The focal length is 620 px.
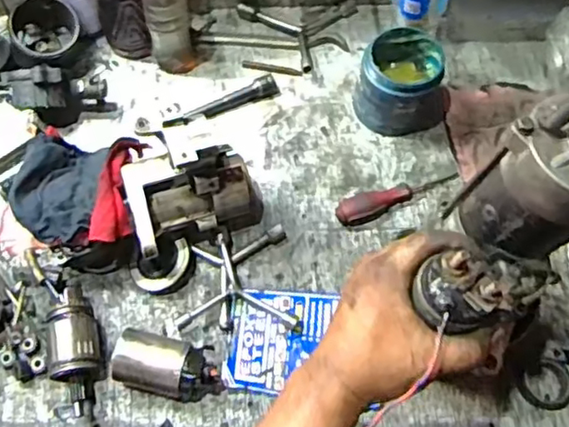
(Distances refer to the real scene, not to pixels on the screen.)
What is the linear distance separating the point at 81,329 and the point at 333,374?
0.969 ft

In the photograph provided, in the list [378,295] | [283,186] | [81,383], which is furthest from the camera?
[283,186]

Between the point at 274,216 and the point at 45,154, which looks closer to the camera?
the point at 45,154

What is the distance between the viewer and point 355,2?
2.906 feet

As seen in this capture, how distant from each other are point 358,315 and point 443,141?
1.323 ft

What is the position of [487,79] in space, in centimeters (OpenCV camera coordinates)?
(26.2, -17.7, 84.0)

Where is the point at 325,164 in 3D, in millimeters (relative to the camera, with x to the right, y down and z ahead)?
(48, -61, 773)

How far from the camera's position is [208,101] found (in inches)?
31.45

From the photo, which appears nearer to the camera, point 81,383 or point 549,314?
point 81,383

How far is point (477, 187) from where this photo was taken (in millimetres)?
485

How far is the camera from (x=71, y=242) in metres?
0.629

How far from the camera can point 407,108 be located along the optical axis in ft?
2.444

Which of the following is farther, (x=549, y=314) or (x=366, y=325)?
(x=549, y=314)

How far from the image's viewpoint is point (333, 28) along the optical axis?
856mm

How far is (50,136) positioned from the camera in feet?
2.225

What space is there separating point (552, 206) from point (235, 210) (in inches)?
13.39

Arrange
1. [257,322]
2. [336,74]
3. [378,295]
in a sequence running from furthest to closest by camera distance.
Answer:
[336,74], [257,322], [378,295]

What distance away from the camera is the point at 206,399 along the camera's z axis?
643mm

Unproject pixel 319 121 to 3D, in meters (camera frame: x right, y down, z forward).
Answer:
(0.042, -0.119, 0.800)

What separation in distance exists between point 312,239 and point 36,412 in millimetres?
352

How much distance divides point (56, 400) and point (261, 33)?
1.768ft

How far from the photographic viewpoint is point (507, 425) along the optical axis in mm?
657

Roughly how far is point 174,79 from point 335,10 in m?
0.245
